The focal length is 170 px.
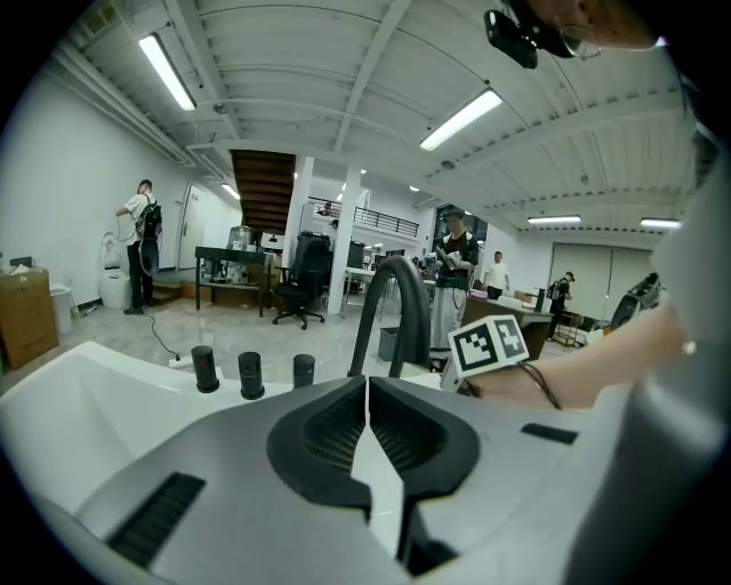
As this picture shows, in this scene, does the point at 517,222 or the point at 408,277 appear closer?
the point at 408,277

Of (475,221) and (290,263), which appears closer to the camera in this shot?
(290,263)

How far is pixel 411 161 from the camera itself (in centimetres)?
261.1

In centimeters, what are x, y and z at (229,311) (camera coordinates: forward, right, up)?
(206.5, -191.7, -25.8)

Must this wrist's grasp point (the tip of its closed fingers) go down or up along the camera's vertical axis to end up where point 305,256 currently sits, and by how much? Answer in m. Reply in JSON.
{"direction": "up", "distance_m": 0.586}

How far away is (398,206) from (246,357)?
6076 millimetres

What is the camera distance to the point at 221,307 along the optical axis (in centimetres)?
211.4

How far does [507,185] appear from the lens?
2386mm

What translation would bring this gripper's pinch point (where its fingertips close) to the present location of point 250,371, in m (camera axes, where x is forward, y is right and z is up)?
(0.153, -0.214, -0.089)

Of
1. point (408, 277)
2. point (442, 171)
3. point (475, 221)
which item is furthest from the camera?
point (475, 221)

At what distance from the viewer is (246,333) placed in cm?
162.3

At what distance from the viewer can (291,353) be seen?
1.455 m

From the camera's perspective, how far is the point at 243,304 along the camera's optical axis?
2405 millimetres

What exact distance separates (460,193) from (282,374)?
446.9cm

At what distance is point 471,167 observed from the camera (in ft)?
6.771

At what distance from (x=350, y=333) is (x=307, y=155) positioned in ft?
9.761

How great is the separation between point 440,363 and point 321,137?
3404 millimetres

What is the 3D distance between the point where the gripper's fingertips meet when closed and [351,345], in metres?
1.810

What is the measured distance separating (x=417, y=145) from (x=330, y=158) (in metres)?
1.439

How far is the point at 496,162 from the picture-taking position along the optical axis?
6.378 feet

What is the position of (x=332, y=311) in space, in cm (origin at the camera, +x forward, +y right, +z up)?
(288.8, -54.4, -31.1)

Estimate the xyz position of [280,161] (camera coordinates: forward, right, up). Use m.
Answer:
(2.681, -1.642, 2.558)

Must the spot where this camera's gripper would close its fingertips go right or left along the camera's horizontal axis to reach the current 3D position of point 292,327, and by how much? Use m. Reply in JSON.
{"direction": "left", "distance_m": 0.897}

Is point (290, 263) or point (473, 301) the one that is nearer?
point (473, 301)

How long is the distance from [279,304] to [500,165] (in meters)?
4.235

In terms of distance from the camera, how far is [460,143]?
5.995 ft

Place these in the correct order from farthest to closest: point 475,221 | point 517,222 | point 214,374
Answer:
point 475,221 → point 517,222 → point 214,374
